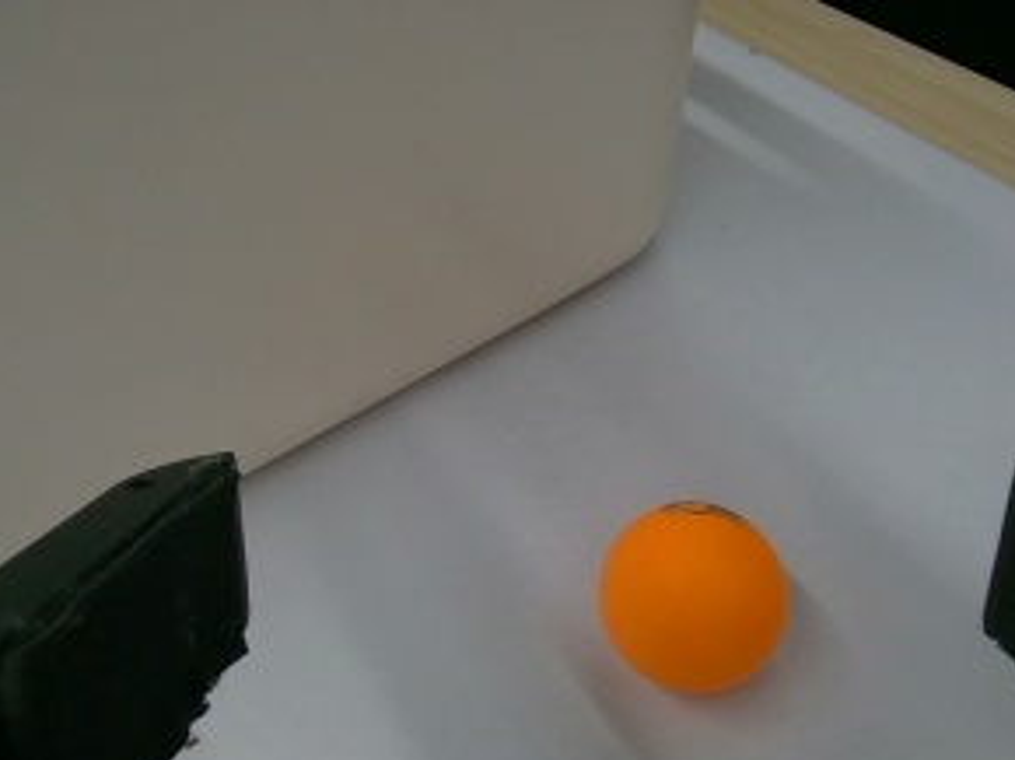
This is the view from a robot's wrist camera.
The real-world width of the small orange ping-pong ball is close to 39 mm.
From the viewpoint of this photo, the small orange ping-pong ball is 151 mm away.
